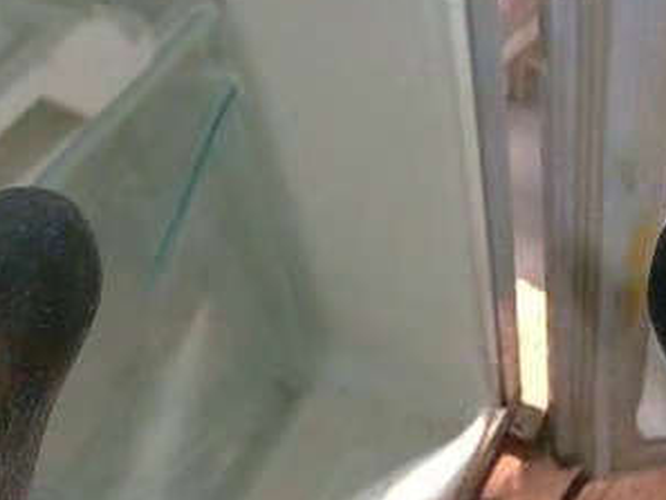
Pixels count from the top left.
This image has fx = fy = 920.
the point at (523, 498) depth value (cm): 42.8
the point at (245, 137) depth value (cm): 31.7
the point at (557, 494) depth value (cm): 42.7
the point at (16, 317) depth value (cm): 7.7
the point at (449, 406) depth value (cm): 40.4
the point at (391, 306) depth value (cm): 36.8
